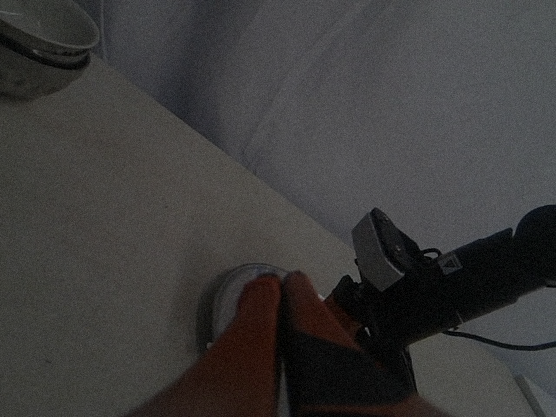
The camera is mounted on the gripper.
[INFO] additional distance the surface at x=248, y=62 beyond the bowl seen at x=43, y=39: 32 centimetres
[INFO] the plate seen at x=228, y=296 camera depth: 44 centimetres
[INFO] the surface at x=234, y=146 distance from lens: 75 centimetres
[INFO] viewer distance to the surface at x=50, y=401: 26 centimetres
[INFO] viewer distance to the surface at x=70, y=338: 30 centimetres
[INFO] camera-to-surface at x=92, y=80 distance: 56 centimetres
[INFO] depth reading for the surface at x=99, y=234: 38 centimetres
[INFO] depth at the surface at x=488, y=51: 68 centimetres
